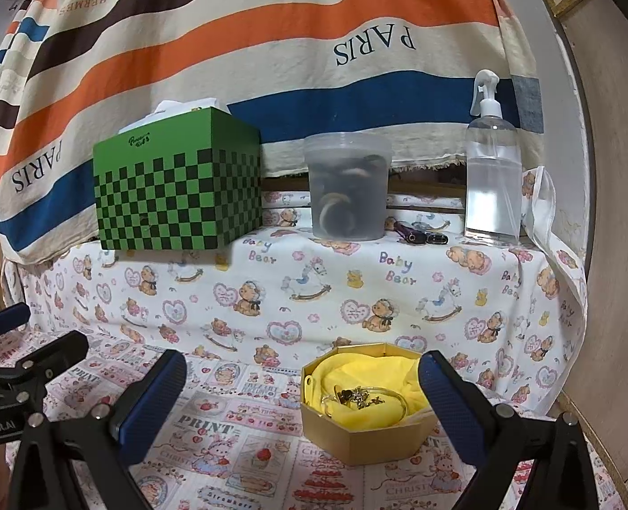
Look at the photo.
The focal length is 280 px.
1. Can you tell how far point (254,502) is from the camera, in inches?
4.8in.
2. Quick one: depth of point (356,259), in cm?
Approximately 24.4cm.
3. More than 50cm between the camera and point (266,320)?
no
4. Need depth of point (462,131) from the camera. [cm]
27.6cm.
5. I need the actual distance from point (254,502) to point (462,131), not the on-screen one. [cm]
About 41.5cm.
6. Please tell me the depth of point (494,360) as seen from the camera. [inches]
9.8in.
